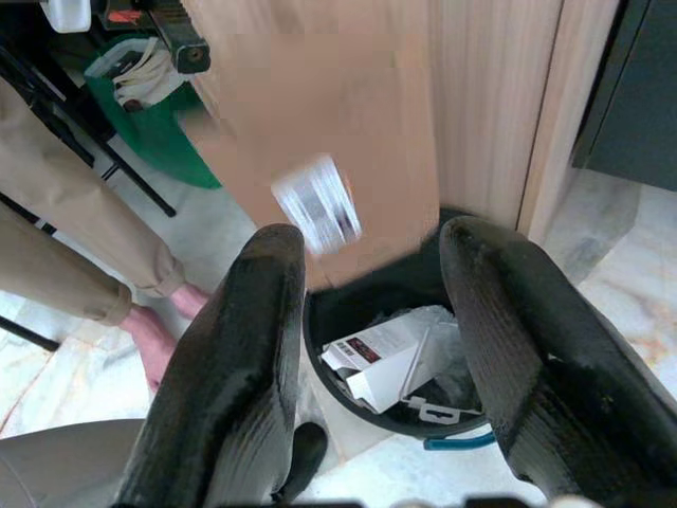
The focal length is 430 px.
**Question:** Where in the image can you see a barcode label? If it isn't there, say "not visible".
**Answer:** 314,204

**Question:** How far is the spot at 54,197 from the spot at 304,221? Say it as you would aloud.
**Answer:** Fifty-six centimetres

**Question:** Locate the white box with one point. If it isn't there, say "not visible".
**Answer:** 370,355

